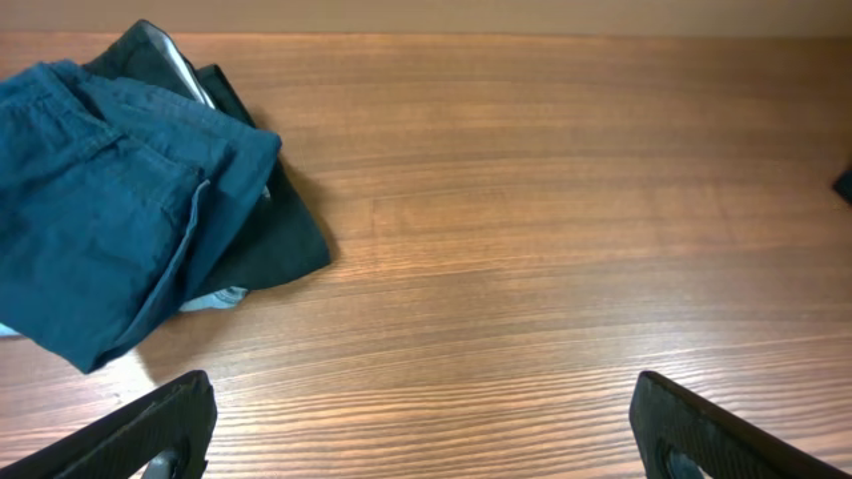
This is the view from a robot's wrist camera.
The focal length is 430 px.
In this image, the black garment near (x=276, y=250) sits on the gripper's left.
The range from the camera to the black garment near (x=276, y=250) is 44.0 centimetres.
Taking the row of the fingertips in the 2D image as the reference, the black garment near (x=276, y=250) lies above it.
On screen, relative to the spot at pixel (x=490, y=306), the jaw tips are lower.
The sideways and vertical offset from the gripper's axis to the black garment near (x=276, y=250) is 15.4 centimetres to the left and 13.1 centimetres down.
